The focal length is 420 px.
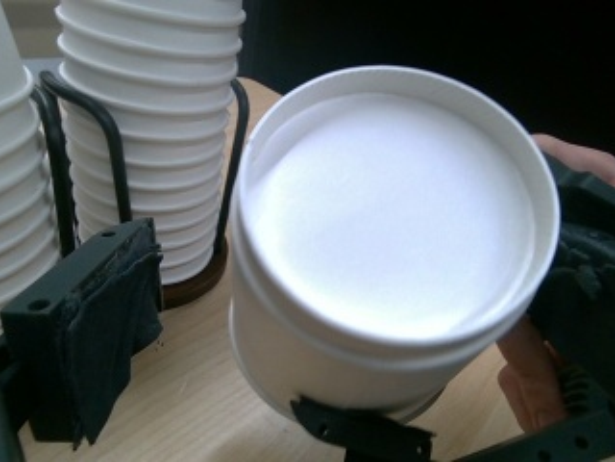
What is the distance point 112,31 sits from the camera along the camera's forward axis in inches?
6.87

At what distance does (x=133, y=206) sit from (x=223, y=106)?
0.236 ft

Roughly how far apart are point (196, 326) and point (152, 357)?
0.033 meters

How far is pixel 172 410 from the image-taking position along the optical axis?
0.696 feet

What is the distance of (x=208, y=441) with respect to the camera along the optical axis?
0.204 meters

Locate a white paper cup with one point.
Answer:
(394, 239)

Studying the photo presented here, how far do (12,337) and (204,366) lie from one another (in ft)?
0.602

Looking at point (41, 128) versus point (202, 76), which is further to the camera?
point (202, 76)

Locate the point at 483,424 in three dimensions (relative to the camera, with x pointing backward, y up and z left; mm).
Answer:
(-242, -112, -102)

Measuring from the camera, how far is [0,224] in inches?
6.23

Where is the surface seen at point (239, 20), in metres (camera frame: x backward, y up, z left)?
(-0.201, 0.102, 0.033)

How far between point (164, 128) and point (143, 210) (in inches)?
1.93

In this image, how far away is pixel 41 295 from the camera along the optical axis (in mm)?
66

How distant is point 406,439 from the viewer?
0.389ft

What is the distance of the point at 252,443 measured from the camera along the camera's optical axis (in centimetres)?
20.7

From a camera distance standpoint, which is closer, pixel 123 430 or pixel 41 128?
pixel 41 128

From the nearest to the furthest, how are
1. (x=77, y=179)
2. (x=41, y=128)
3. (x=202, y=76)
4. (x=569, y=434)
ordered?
(x=569, y=434), (x=41, y=128), (x=202, y=76), (x=77, y=179)

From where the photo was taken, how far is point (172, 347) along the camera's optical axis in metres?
0.242
